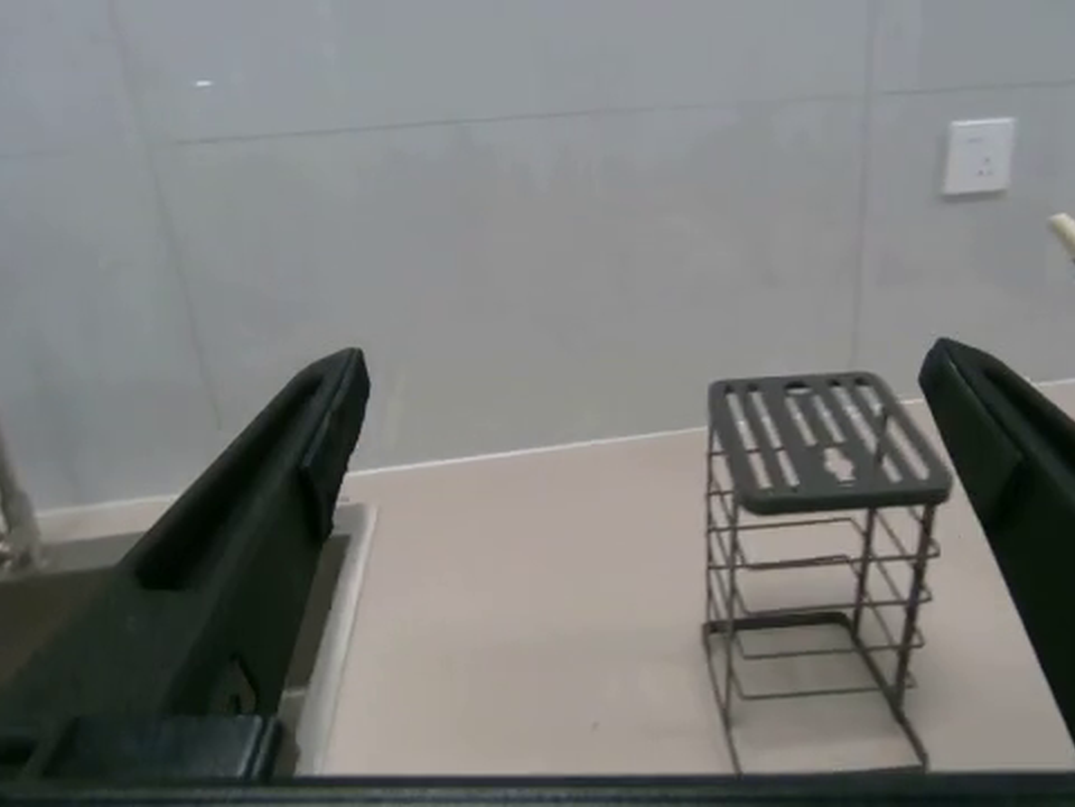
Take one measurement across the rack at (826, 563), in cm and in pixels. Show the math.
Physical size ≈ 22.1 cm
Edges: (825, 694), (829, 374)
Size in pixels = sqrt((829 - 825)^2 + (694 - 374)^2) = 320 px
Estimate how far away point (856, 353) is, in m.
0.950
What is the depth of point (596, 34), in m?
0.754
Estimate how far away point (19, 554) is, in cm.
69.2
